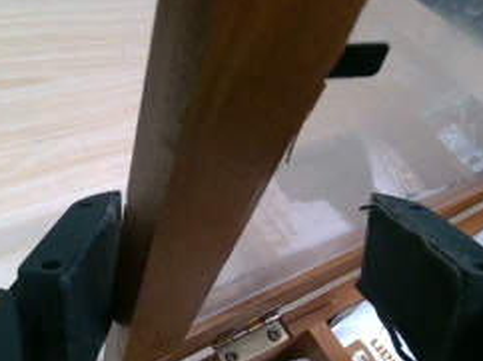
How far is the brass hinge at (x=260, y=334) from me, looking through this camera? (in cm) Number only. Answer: 13.3
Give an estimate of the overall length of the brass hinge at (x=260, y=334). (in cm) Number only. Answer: 2.2
